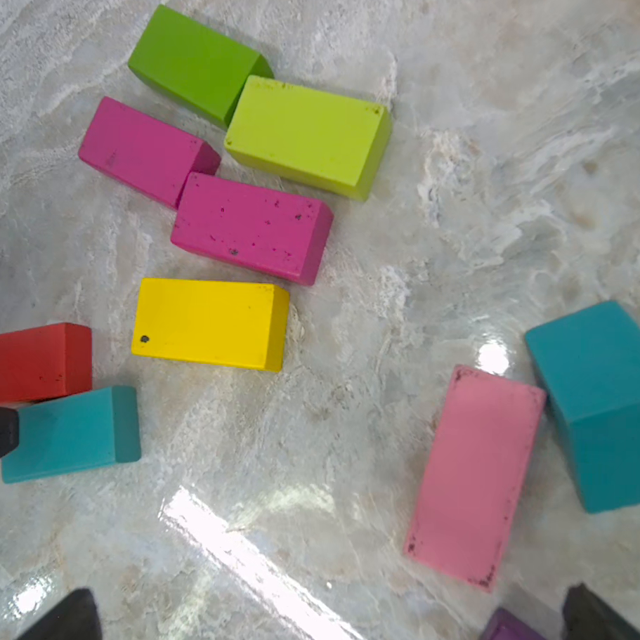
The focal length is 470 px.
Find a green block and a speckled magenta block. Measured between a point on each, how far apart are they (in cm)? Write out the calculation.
Green block: pixel (187, 61), depth ≈ 20.0 cm
Speckled magenta block: pixel (262, 228), depth ≈ 18.0 cm
Offset in the image plane ≈ 7.8 cm
Depth offset = 20.0 - 18.0 = 2.0 cm
Total distance = √(offset in the image plane² + depth offset²) = √(7.8² + 2.0²) = 8.1 cm
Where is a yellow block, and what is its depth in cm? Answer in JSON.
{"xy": [206, 322], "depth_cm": 18.3}
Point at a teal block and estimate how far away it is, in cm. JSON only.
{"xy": [613, 386], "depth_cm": 13.1}
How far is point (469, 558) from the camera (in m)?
0.14
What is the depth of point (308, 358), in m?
0.18
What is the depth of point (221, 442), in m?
0.19
